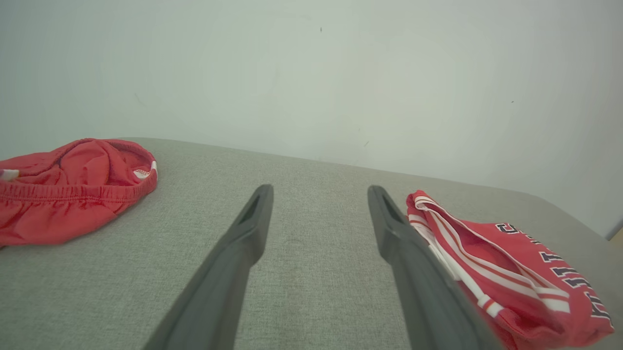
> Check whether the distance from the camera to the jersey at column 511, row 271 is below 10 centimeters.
no
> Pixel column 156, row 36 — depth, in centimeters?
49.2 centimeters
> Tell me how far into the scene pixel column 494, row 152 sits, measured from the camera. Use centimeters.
70.8 centimeters
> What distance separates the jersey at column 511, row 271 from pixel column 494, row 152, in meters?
0.659 meters
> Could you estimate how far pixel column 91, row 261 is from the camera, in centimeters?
19.7 centimeters
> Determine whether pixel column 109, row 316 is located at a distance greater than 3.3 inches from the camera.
yes
